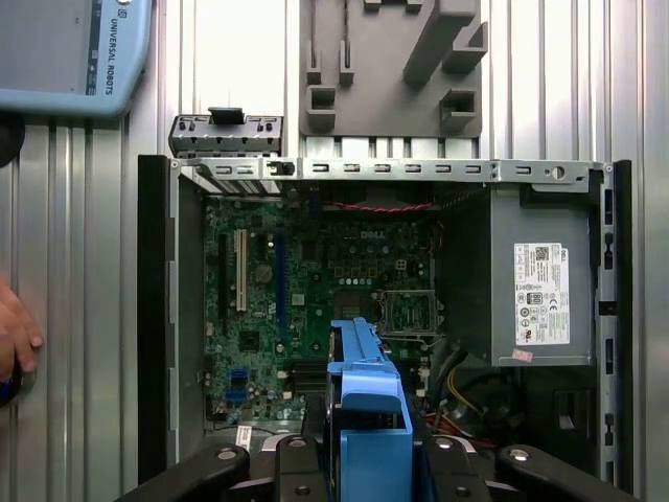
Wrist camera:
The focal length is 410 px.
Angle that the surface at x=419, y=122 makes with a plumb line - 89°
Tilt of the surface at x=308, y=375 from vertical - 84°
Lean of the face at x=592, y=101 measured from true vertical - 90°
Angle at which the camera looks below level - 87°
